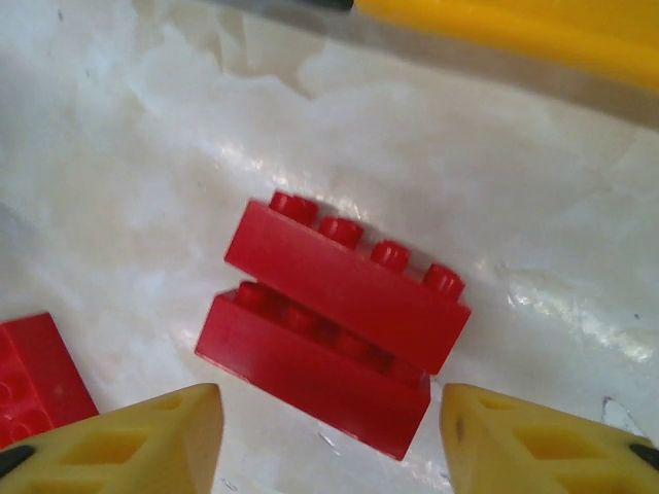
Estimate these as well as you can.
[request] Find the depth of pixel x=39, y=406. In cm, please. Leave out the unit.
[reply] 14.4
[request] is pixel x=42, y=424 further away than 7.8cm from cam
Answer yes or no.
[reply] yes
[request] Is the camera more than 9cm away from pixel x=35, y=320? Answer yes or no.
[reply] yes
